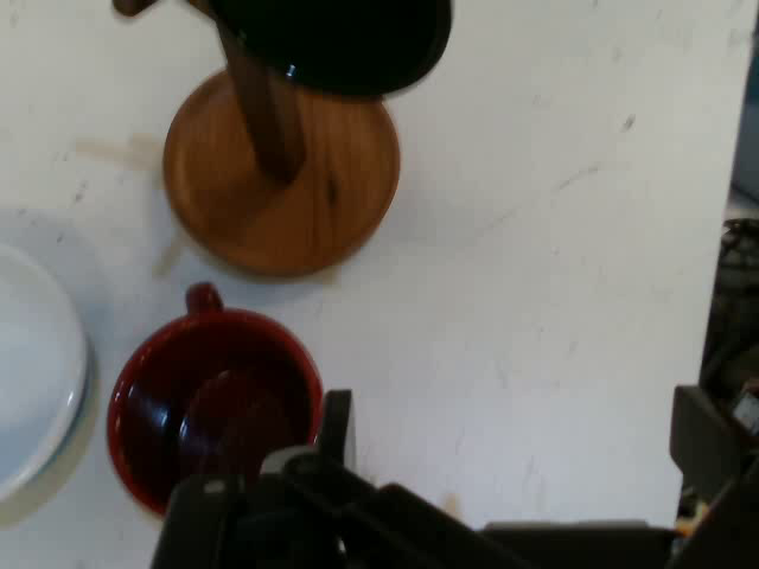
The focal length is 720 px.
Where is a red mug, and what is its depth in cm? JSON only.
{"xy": [219, 391], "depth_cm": 41.5}
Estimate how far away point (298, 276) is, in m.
0.434
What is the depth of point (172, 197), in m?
0.443
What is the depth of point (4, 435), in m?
0.408
